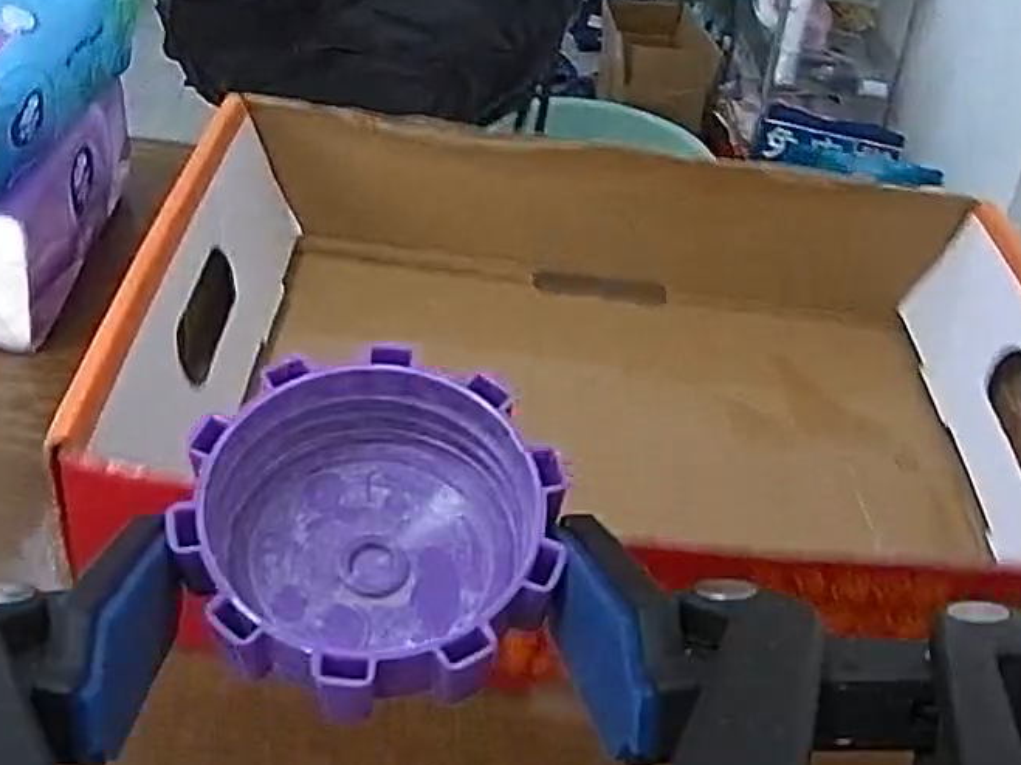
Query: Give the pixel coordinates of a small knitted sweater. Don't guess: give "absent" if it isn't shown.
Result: absent
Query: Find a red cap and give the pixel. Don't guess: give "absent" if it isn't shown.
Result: absent
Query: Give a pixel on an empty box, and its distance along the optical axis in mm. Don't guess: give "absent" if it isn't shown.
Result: 840,214, 469 millimetres
